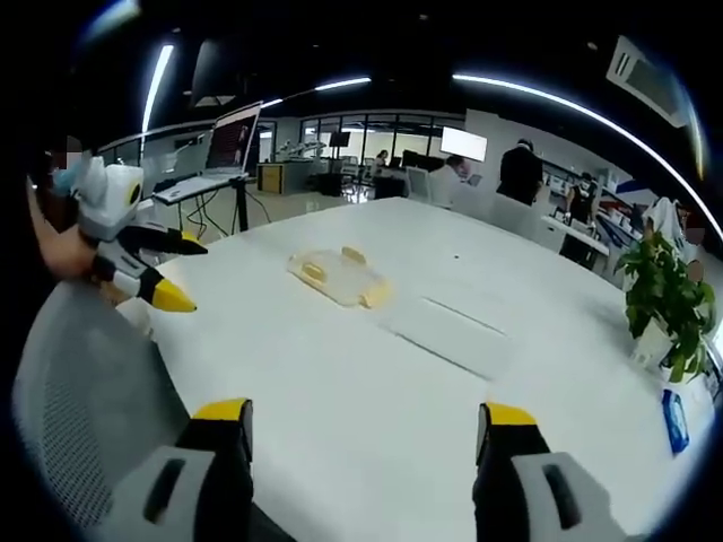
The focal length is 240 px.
| camera depth of point (318, 153) | 5.0 m |
| point (379, 194) or point (271, 139) nearer camera | point (379, 194) |
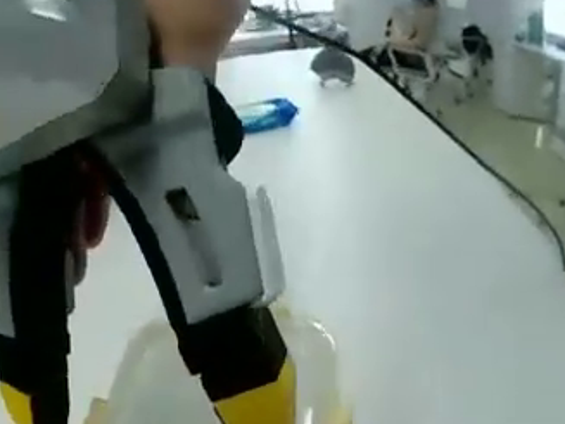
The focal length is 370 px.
| camera depth of the seated person @ (412, 11) | 3.3 m |
| the white bench @ (450, 296) or point (538, 168) nearer camera | the white bench @ (450, 296) |
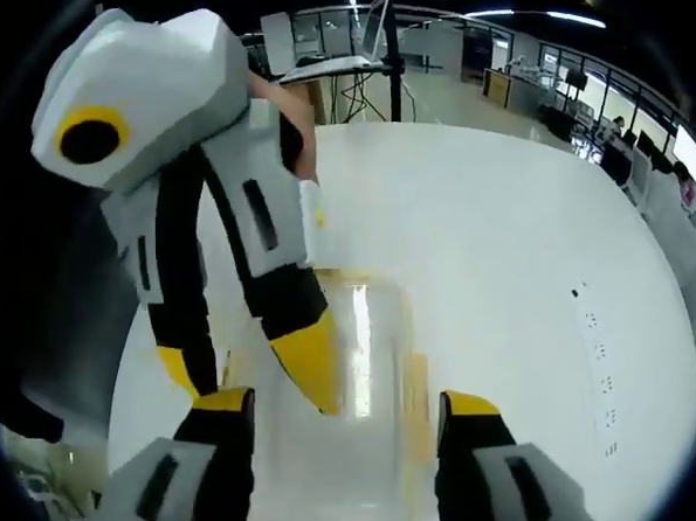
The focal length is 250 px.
| camera depth of the container @ (366, 360) | 0.2 m |
| point (352, 183) or point (526, 129) nearer camera | point (352, 183) |
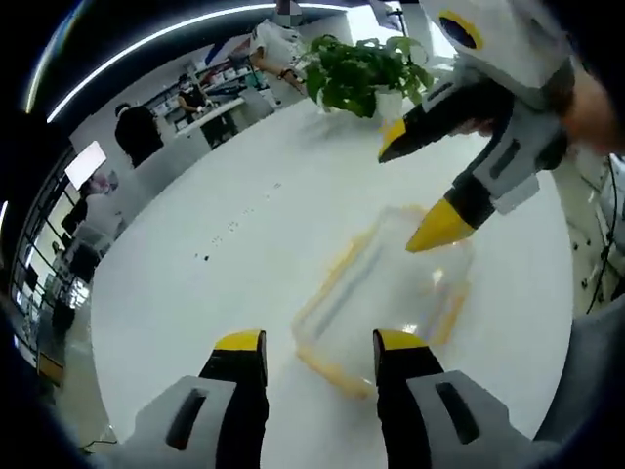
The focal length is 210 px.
| camera depth of the white worktop @ (244, 225) | 0.4 m |
| point (431, 297) or the potted plant @ (361, 73) nearer camera | point (431, 297) |
